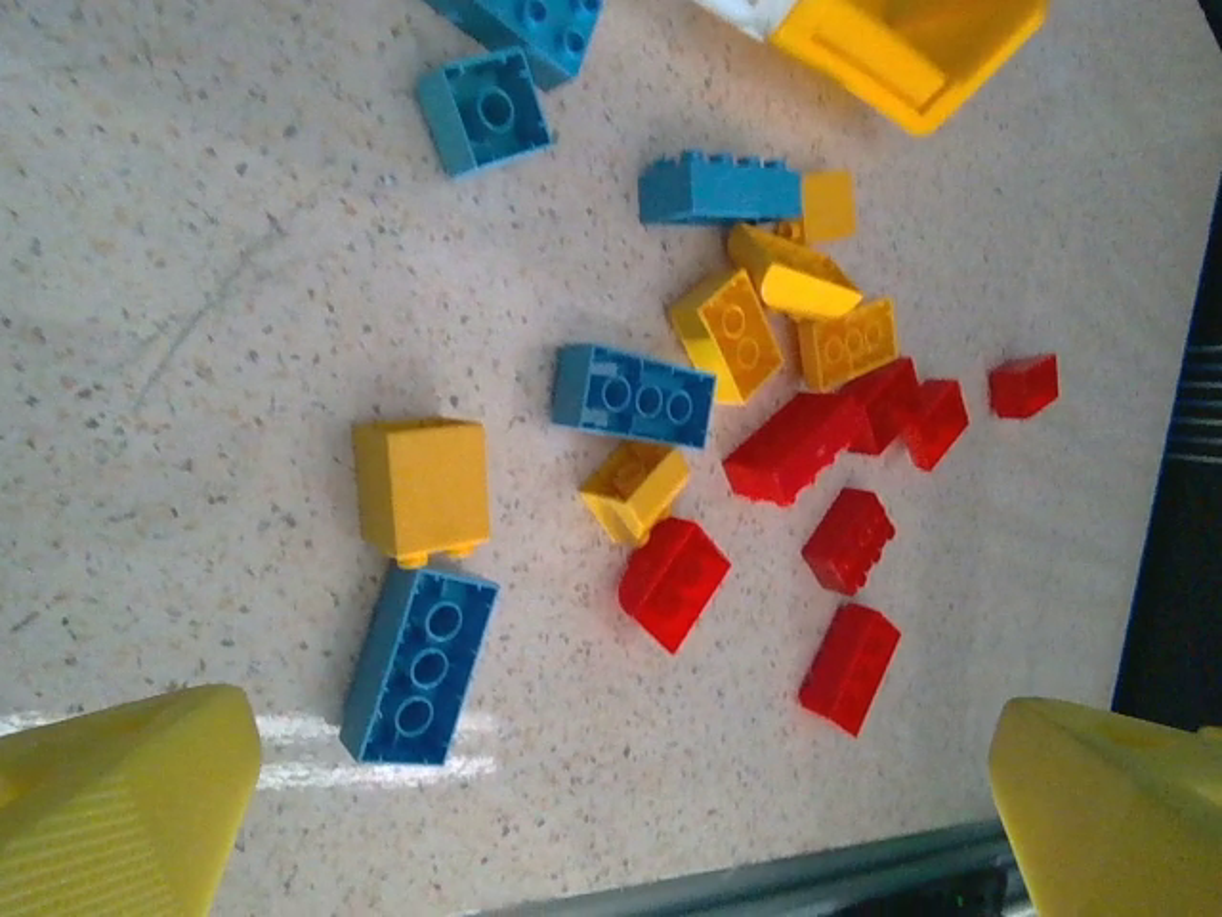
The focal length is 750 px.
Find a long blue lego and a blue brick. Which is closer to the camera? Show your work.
Long blue lego: pixel (697, 190), depth ≈ 27.9 cm
Blue brick: pixel (430, 612), depth ≈ 24.1 cm
Compare the depths: 24.1 < 27.9
Closer to the camera: blue brick
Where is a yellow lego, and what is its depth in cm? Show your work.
Pixel: (422, 469)
Opposite edges: (417, 421), (427, 556)
Span in pixels = √((427 − 417)² + (556 − 421)²) = 135 px
Actual span ≈ 4.1 cm
Depth = focal length × actual span / span in pixels = 750 × 4.1 / 135 = 22.8 cm
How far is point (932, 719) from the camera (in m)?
0.493
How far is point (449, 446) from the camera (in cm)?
22.9
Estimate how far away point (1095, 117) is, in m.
0.542
